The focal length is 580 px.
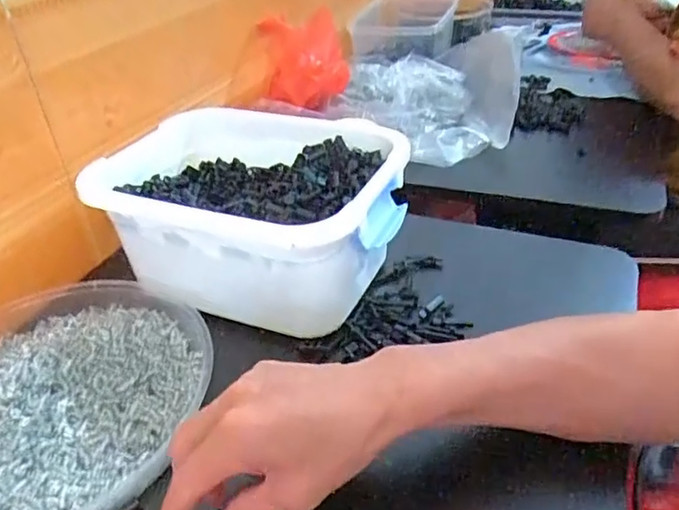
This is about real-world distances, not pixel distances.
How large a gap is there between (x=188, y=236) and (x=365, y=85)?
49.8 centimetres

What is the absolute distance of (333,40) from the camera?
2.529 ft

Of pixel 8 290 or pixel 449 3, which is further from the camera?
pixel 449 3

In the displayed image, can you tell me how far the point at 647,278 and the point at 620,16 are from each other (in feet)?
1.466

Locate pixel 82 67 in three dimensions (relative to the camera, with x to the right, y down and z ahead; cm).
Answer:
(-23.8, -17.3, 53.5)

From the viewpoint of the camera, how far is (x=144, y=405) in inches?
16.68

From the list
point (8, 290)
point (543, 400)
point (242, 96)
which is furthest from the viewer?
point (242, 96)

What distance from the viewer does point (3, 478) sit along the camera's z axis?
366mm

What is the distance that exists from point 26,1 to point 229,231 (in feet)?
0.851

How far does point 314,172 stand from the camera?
0.525 metres

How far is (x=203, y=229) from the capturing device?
0.437 m

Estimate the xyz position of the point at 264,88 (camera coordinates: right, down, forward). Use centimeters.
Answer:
(-10.8, -23.9, 83.1)

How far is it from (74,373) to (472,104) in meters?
0.601

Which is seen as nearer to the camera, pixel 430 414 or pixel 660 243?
pixel 430 414

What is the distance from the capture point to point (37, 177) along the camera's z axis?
51.0cm

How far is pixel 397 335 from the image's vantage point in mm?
480

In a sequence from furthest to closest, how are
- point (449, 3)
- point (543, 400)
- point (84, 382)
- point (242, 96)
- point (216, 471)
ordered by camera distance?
point (449, 3) → point (242, 96) → point (84, 382) → point (543, 400) → point (216, 471)

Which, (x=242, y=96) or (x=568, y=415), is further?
(x=242, y=96)

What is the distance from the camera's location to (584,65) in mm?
1000

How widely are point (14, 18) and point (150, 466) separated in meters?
0.367

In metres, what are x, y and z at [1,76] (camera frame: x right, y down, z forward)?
(-0.272, -0.144, 0.467)

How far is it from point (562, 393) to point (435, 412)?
81mm

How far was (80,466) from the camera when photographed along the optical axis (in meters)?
0.376
